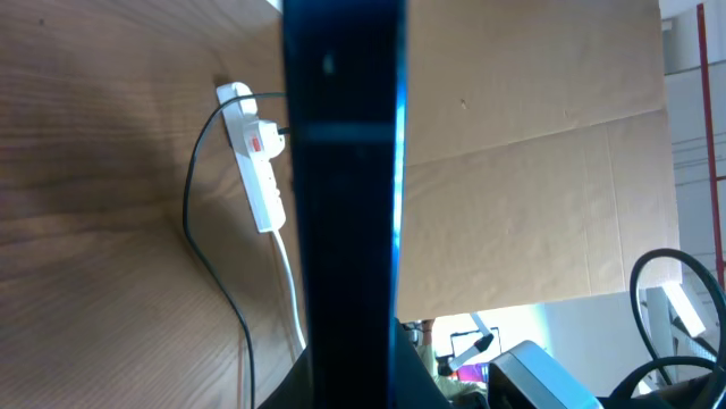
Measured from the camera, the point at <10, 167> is 222 mm away.
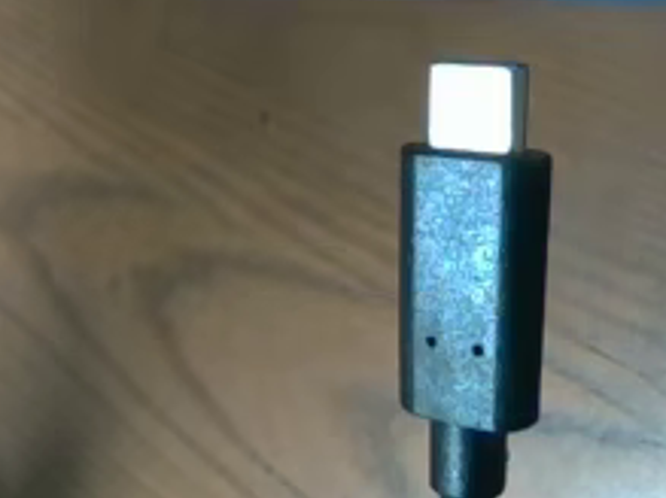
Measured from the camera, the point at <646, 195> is 274 mm away.
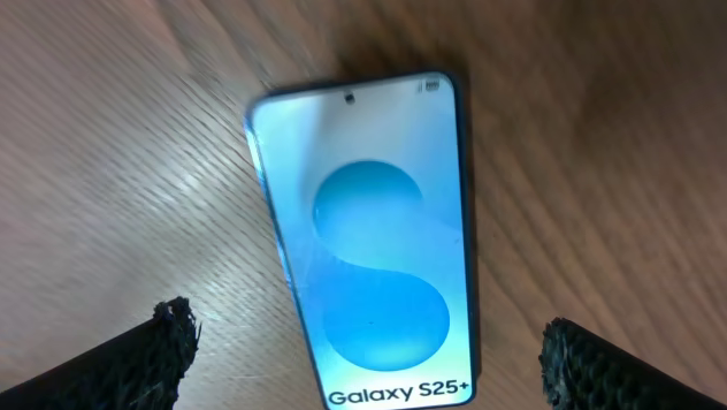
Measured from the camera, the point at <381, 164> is 137 mm away.
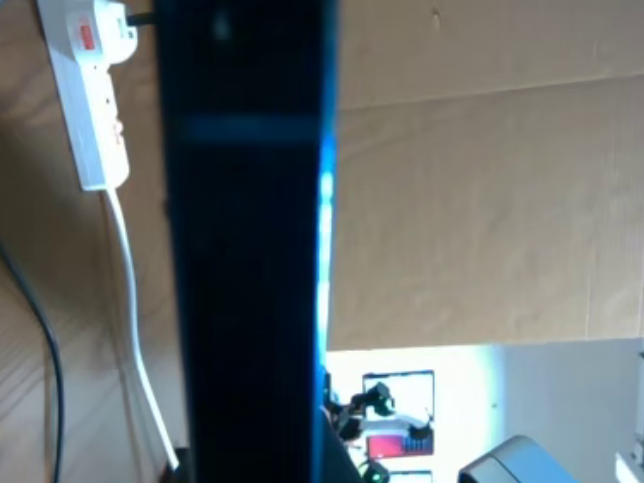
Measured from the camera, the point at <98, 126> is 442 mm away.
